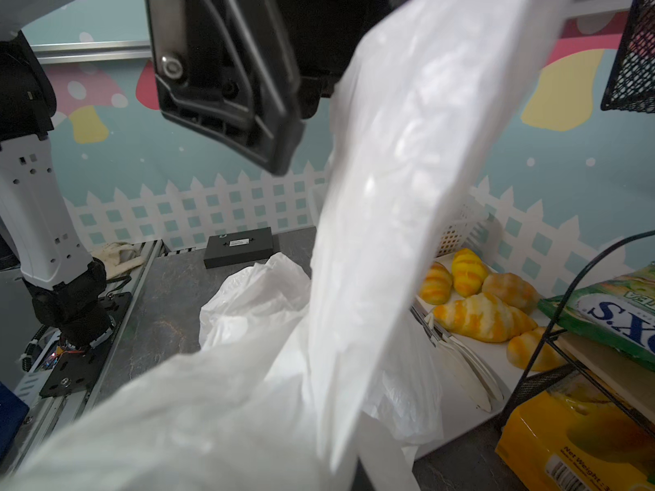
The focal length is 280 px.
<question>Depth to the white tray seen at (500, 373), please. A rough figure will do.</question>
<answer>~40 centimeters</answer>
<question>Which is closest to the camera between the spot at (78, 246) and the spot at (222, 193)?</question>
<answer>the spot at (78, 246)</answer>
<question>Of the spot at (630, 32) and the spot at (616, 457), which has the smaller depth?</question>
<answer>the spot at (630, 32)</answer>
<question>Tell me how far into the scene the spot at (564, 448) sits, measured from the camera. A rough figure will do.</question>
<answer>~27 centimeters</answer>
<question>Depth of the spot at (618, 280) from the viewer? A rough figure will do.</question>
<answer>~27 centimeters</answer>
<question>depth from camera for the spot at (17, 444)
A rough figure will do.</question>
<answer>~35 centimeters</answer>
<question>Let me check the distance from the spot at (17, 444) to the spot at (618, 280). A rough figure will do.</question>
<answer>~70 centimeters</answer>
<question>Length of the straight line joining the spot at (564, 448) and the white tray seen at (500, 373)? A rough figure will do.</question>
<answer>~14 centimeters</answer>
